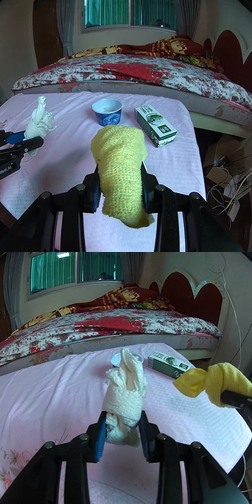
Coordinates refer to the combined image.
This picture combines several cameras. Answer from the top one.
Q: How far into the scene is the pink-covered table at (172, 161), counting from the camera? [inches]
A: 9.4
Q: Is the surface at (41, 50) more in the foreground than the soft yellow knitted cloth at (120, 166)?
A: No
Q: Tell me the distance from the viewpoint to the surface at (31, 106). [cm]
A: 43.8
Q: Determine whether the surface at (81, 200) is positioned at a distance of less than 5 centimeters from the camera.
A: No
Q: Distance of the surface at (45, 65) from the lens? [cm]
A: 183.7
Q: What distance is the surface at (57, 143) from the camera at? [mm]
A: 276
